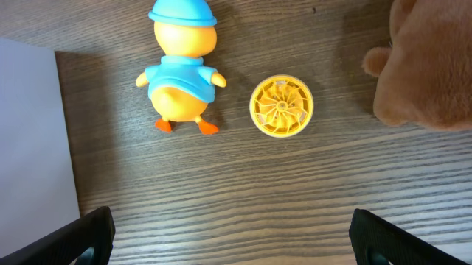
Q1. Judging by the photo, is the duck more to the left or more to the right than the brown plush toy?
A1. Left

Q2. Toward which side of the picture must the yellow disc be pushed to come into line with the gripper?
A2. Left

